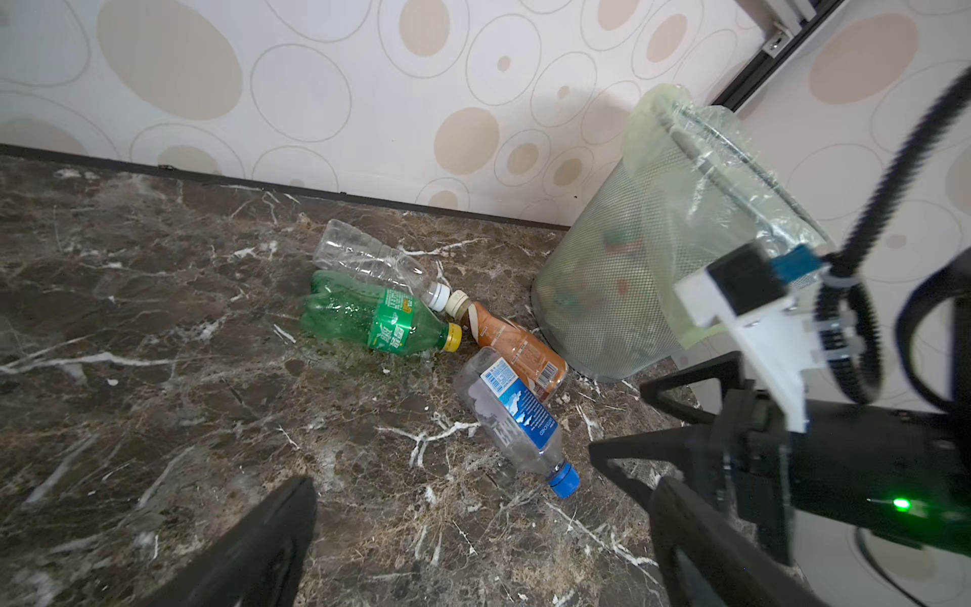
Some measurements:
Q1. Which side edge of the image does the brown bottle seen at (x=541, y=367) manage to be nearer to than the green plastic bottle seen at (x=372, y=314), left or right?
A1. right

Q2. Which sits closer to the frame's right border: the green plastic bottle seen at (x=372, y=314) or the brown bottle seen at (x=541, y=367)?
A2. the brown bottle

